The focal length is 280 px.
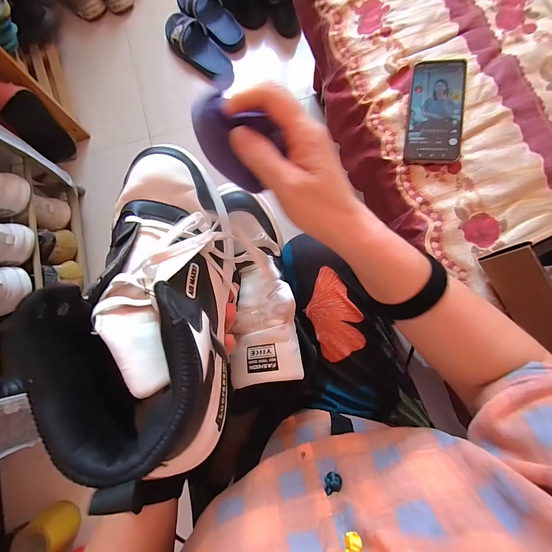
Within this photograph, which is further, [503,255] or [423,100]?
[423,100]

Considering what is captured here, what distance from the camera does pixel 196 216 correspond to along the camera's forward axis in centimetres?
25.4

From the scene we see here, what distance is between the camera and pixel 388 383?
0.359 meters

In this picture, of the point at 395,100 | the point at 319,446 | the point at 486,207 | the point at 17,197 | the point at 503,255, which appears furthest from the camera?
the point at 17,197

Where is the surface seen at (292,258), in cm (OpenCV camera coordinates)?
(2.2, -2.4, 37.7)

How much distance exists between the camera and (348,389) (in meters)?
0.363

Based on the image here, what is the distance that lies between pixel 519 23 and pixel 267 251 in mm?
569

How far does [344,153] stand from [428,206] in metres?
0.204

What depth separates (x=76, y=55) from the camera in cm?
100.7

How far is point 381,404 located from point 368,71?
0.514 metres

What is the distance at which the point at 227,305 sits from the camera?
29.5 cm

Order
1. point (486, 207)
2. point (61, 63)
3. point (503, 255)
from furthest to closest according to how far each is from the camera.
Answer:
point (61, 63)
point (486, 207)
point (503, 255)

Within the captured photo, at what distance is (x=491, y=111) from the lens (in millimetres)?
421

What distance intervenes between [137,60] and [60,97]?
299 mm

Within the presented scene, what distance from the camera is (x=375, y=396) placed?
0.346m

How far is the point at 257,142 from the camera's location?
0.661ft

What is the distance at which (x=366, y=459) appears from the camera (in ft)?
0.856

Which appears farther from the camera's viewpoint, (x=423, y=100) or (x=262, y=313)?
(x=423, y=100)

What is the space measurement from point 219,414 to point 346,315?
189 mm

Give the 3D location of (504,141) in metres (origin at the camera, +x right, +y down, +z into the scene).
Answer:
(0.338, -0.199, 0.415)

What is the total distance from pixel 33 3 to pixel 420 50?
48.88 inches

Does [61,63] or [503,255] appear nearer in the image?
[503,255]

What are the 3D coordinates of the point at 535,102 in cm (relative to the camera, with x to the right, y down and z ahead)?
(38.8, -25.9, 42.0)
